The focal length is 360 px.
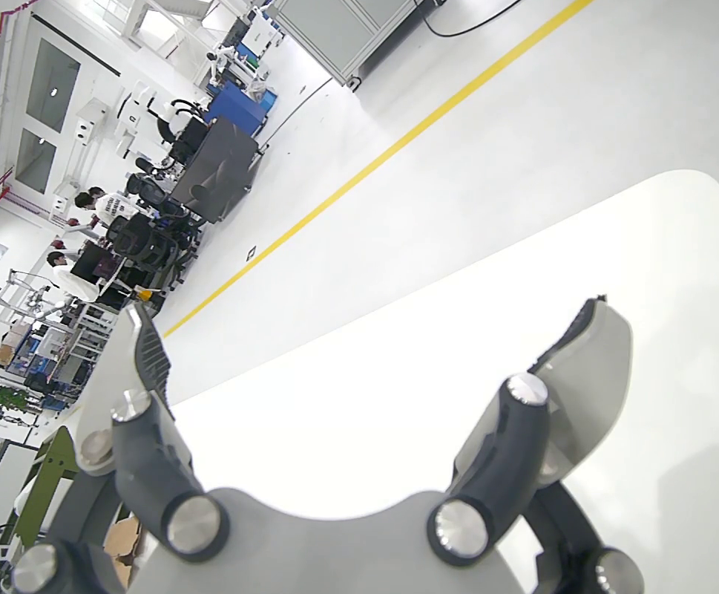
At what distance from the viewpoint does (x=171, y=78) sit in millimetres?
4764

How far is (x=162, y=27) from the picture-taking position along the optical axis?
4.636 metres

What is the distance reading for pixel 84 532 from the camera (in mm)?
68

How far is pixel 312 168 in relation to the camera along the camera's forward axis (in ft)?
9.069

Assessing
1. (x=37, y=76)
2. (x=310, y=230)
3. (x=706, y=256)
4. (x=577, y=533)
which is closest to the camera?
(x=577, y=533)

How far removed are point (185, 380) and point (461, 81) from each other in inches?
102.37

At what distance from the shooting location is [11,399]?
3.952m

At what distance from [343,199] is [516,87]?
107.1cm

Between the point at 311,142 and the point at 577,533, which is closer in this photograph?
the point at 577,533

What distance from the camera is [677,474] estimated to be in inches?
7.39

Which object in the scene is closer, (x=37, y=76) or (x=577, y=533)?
(x=577, y=533)

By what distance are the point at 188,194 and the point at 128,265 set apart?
0.961 meters

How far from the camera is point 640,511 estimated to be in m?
0.193

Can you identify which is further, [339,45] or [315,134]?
[315,134]

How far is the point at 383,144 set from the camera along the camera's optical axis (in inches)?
82.31

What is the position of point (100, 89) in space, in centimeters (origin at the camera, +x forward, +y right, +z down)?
(478.0, -387.5, -309.4)

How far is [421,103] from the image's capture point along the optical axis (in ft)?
6.477

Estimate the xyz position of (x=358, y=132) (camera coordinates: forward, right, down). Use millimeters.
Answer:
(2446, -15, -1168)

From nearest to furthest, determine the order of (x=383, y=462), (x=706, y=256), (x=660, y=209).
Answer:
(x=706, y=256) → (x=660, y=209) → (x=383, y=462)

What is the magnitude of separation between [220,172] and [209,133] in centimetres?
31.8

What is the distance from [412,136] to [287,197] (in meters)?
1.286

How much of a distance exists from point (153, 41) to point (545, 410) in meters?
6.746

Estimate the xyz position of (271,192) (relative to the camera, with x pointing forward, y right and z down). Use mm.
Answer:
(3099, -791, -936)
